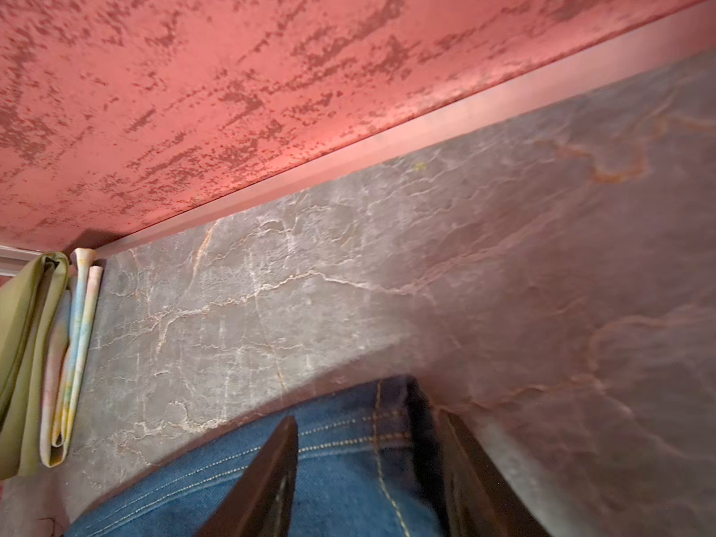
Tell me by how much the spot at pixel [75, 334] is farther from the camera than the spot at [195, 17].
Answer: Roughly 22.1 centimeters.
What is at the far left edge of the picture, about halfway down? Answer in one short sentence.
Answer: It is a stack of folded cloth, with olive green and pastel pieces.
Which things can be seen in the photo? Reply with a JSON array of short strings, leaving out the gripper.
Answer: ["blue denim item", "stack of folded cloth", "grey marbled surface", "red textured wall"]
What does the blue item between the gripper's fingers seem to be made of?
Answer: Denim fabric
